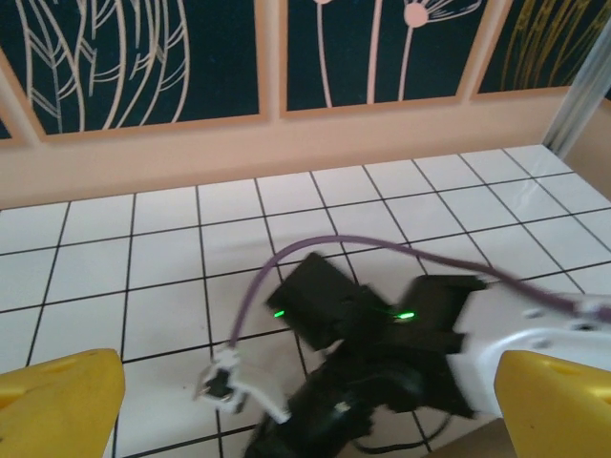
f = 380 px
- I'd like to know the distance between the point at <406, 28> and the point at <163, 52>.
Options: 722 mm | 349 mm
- 349 mm
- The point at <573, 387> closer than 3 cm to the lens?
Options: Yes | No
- No
